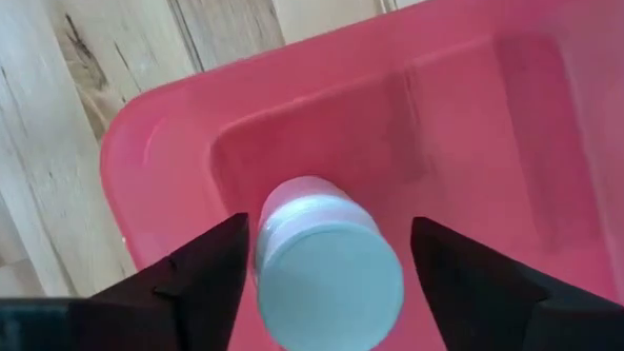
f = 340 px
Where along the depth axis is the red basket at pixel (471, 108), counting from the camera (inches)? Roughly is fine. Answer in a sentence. The red basket at pixel (471, 108) sits 6 inches from the camera.
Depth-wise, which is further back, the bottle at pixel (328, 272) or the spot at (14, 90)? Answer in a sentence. When the bottle at pixel (328, 272) and the spot at (14, 90) are compared by camera distance, the farther is the spot at (14, 90).
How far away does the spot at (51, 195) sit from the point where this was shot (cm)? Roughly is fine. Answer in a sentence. The spot at (51, 195) appears at a camera distance of 14 centimeters.
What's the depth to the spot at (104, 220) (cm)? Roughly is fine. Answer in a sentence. From where the picture was taken, the spot at (104, 220) is about 14 centimeters away.
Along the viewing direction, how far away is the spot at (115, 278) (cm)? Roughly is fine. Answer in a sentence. From the viewpoint of this photo, the spot at (115, 278) is 15 centimeters away.
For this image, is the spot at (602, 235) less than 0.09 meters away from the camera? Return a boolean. False
